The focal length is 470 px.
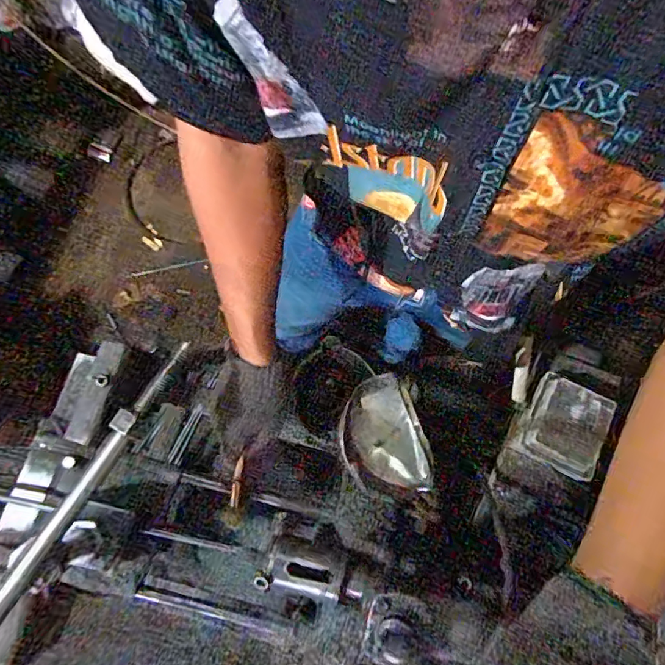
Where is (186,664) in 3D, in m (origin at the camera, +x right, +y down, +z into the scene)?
(-0.172, 0.400, 0.595)

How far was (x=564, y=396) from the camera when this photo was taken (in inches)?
25.64

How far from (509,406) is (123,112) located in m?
1.457

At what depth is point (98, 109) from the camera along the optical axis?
4.905 feet

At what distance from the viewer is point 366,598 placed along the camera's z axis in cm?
54.6

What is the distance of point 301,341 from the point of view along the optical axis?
0.654m

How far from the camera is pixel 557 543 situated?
1.973 ft

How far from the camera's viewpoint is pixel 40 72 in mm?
1435

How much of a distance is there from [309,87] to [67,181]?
1474 mm

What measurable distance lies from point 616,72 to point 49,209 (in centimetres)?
161.8

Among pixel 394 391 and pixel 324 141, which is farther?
pixel 394 391

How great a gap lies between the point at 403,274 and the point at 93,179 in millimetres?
1370

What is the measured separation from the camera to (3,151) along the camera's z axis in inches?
56.04

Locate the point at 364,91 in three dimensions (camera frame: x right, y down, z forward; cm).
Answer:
(2.0, -13.7, 26.8)

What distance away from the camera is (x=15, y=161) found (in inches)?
56.62

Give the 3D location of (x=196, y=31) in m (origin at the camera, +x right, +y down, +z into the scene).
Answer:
(-0.074, -0.168, 0.272)

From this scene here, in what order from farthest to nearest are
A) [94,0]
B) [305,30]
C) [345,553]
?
[345,553] > [94,0] > [305,30]

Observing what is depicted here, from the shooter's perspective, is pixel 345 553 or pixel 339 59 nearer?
pixel 339 59

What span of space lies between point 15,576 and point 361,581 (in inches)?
13.22

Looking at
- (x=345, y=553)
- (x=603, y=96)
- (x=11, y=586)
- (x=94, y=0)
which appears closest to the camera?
(x=603, y=96)

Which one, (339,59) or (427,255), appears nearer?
(339,59)

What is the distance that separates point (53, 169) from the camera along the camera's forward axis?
1486 mm

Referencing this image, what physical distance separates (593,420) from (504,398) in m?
0.126
